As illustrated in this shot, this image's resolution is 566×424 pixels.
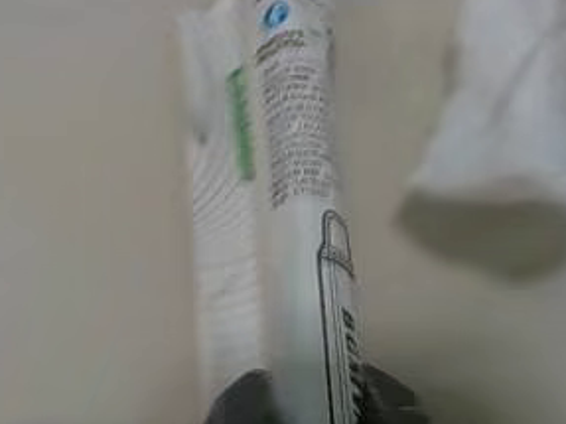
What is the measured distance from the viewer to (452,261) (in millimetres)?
104

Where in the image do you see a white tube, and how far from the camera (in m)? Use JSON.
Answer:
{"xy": [296, 202], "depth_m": 0.094}

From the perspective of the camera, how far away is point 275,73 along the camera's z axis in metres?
0.104

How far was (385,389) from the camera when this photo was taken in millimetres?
87

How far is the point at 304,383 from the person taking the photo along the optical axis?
0.299ft

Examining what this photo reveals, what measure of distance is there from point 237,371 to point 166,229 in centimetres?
2.3

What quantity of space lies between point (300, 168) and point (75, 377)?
4.3 cm

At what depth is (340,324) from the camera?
0.289 ft

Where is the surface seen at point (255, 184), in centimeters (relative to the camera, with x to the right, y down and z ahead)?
(-0.3, -0.3, 9.5)

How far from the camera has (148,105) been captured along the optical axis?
0.122 meters

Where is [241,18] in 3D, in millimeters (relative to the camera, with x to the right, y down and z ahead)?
(-6, -28, 120)

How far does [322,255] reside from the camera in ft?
0.300

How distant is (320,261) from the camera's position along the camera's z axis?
0.297 feet
